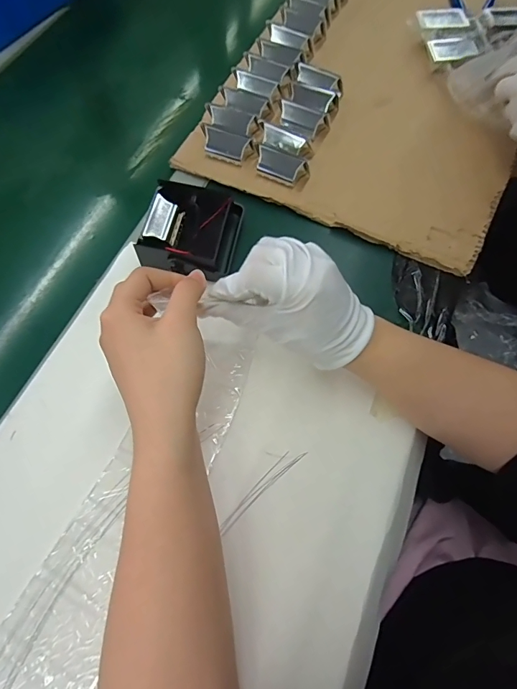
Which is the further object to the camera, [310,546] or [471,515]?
[471,515]

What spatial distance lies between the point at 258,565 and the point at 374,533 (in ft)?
0.319

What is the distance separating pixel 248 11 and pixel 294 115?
0.506 m

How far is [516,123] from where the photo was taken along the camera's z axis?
0.422 metres

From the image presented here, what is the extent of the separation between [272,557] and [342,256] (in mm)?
302

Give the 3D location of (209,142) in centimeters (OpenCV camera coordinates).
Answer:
(-5.7, -23.4, 46.6)

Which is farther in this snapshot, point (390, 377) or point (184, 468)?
point (390, 377)

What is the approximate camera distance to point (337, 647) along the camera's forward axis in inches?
11.87

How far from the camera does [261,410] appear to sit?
36.2cm

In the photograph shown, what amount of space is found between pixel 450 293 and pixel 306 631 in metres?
0.341

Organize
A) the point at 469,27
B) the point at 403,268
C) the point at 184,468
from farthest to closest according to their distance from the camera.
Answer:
the point at 469,27
the point at 403,268
the point at 184,468

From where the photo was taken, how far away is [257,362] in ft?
1.236

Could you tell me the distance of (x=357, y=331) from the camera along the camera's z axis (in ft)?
1.037

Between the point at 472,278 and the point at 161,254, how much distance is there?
18.54 inches

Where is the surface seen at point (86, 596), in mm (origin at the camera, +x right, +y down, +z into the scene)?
(-130, 191, 304)

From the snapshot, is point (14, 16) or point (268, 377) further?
point (14, 16)

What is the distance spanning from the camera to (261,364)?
0.376 meters

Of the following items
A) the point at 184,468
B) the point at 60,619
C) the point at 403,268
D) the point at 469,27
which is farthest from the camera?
the point at 469,27

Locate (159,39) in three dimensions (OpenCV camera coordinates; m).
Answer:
(-0.176, -0.545, 0.717)

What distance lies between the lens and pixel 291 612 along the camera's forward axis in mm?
309

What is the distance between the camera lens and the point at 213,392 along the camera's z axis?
37.0cm

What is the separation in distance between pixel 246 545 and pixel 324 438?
0.359ft

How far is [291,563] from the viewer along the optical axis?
321 mm
